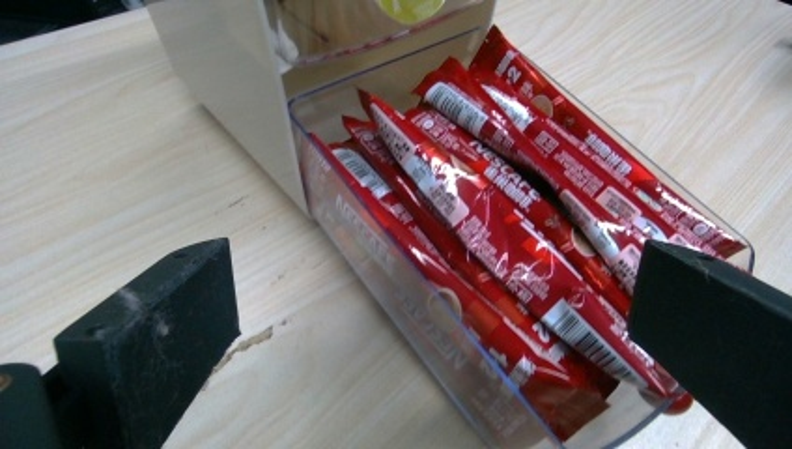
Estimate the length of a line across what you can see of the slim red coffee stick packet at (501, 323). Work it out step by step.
Physical span ~ 14.4 cm
Endpoints: (342, 143), (587, 421)
Span in pixels = sqrt((587 - 342)**2 + (421 - 143)**2) = 371 px
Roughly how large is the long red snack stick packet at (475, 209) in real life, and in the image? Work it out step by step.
Physical span ~ 13.5 cm
Endpoints: (364, 92), (644, 388)
Span in pixels = sqrt((644 - 364)**2 + (388 - 92)**2) = 407 px
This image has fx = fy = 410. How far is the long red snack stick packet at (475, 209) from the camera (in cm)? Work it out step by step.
Distance = focal length * physical span / span in pixels = 410 * 13.5 / 407 = 13.6 cm
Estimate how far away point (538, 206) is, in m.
0.163
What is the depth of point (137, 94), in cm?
29.0
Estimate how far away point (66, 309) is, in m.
0.194
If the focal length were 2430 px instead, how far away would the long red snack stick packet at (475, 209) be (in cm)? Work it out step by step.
Distance = focal length * physical span / span in pixels = 2430 * 13.5 / 407 = 80.6 cm
